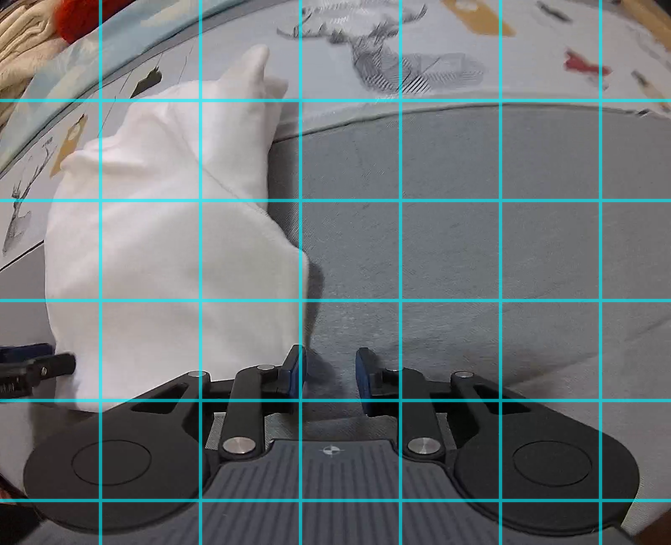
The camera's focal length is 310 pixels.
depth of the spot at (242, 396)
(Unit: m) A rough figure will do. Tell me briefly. Around 0.08 m.
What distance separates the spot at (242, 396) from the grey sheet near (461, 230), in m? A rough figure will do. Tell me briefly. Straight line: 0.17 m.
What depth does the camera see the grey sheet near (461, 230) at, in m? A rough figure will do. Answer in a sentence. The camera is 0.19 m from the grey sheet near (461, 230).
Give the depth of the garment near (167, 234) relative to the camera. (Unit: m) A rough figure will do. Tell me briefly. Approximately 0.17 m.
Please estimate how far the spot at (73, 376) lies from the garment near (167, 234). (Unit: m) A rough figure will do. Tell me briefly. 0.16 m
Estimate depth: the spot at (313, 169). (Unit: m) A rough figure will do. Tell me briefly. Somewhere near 0.22 m.
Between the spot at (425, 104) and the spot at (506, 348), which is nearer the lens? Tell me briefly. Looks like the spot at (506, 348).
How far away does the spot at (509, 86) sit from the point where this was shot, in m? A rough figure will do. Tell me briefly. Roughly 0.22 m from the viewpoint.
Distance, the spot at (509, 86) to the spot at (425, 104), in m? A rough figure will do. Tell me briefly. Straight line: 0.10 m.
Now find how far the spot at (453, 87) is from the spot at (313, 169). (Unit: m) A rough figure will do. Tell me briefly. Approximately 0.15 m.
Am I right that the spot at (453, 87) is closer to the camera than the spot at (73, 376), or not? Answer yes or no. no
